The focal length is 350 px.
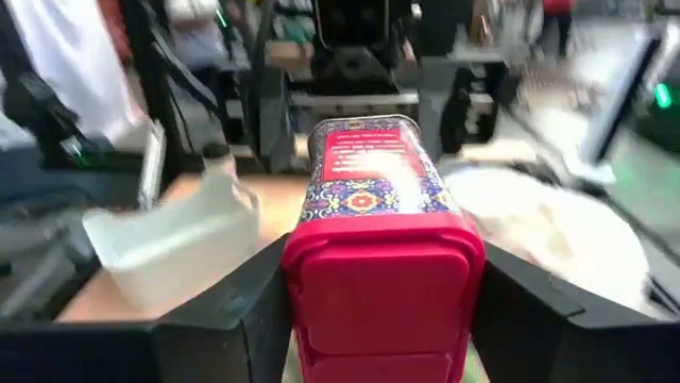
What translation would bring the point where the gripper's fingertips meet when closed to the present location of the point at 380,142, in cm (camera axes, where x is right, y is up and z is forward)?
(0.4, 3.6, 1.3)

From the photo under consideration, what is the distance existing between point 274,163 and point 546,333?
5.54 inches

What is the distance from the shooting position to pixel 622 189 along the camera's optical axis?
2.203m

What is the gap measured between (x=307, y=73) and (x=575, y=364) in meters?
0.205

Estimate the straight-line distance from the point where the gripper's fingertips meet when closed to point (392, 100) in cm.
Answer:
13.3

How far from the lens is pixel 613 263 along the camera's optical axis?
44.6 centimetres

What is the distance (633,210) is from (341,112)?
8.214 ft

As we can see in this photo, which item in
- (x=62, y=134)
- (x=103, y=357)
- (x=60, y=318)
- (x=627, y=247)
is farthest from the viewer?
(x=62, y=134)

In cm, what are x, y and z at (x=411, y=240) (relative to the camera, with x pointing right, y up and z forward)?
(1.6, -1.1, 7.6)

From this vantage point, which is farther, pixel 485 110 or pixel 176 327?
pixel 485 110

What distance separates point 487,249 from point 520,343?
24 millimetres

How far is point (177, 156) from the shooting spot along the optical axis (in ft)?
2.313

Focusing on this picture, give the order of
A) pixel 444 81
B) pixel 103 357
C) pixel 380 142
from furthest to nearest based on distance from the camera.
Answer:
pixel 444 81 > pixel 380 142 > pixel 103 357

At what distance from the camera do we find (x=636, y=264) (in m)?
0.440

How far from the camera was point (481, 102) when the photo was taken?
0.212m

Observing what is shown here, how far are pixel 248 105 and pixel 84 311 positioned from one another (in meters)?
0.377

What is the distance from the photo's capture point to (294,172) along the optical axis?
27.53 inches

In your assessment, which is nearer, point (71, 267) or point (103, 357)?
point (103, 357)

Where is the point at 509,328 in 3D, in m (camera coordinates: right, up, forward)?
(0.037, -0.029, 0.074)

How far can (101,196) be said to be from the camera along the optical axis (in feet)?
2.067

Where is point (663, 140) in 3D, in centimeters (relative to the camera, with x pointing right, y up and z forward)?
(256.2, 40.3, 269.6)

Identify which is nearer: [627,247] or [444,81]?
[444,81]

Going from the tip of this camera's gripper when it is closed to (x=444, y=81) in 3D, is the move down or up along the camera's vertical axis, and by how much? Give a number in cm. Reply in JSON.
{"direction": "up", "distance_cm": 8.4}

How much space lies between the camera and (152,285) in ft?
1.294

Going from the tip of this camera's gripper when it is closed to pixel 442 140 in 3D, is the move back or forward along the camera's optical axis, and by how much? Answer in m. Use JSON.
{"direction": "forward", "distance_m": 0.105}

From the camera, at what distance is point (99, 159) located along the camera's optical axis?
2.392 feet
